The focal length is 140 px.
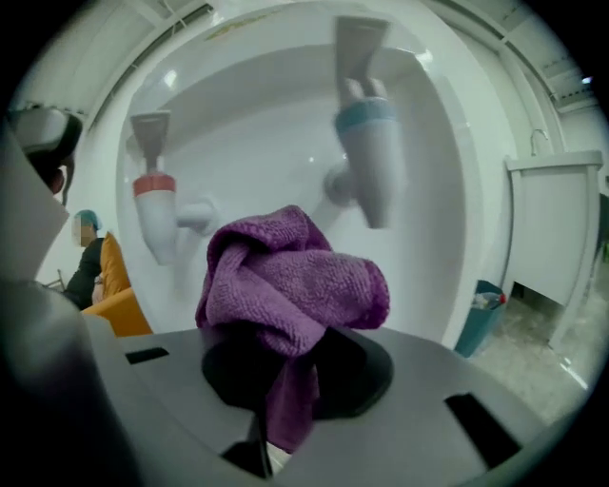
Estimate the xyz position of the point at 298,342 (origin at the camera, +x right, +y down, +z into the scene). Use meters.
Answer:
(-0.004, 0.051, 0.063)

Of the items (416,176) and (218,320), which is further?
(416,176)

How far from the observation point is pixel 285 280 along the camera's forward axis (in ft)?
0.256

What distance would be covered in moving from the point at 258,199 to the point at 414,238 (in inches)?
19.19

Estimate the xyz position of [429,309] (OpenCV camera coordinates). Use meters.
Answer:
(0.435, 0.239, 0.382)

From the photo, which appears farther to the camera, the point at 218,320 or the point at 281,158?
the point at 281,158

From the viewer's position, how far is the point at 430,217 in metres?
0.383

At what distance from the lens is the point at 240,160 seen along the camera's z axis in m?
0.400

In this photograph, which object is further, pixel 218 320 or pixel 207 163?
pixel 207 163

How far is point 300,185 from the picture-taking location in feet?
1.275

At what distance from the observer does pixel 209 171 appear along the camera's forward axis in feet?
1.338

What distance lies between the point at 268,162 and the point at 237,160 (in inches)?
4.36

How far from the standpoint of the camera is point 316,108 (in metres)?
0.385

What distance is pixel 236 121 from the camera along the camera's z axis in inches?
15.55

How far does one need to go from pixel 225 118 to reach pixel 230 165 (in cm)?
22.2

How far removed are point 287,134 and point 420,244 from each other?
543 mm

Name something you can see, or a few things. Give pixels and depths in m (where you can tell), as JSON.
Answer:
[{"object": "blue tap", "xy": [370, 163]}, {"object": "teal bin", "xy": [481, 314]}, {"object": "cloth", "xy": [290, 286], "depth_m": 0.077}, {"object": "red tap", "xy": [154, 214]}]

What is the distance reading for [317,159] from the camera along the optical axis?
382 millimetres
